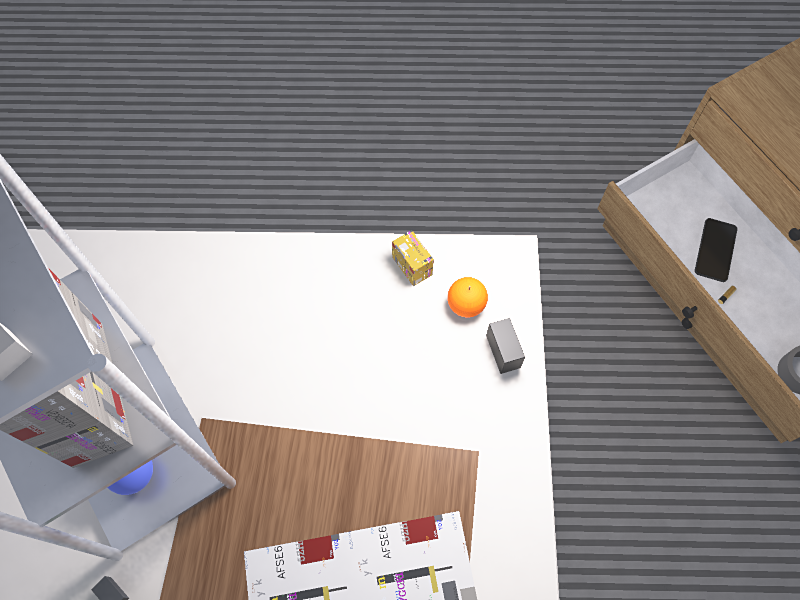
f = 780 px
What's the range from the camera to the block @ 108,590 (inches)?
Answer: about 39.8 inches
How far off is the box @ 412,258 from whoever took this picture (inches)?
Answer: about 45.9 inches
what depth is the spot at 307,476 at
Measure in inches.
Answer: about 42.9 inches
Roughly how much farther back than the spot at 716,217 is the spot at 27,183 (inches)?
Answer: about 21.2 inches
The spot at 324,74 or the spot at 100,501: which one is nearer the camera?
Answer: the spot at 100,501
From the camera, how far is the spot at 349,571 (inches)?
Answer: about 40.9 inches
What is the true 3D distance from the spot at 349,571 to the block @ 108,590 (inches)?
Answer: about 12.3 inches
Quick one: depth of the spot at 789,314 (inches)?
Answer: about 68.7 inches
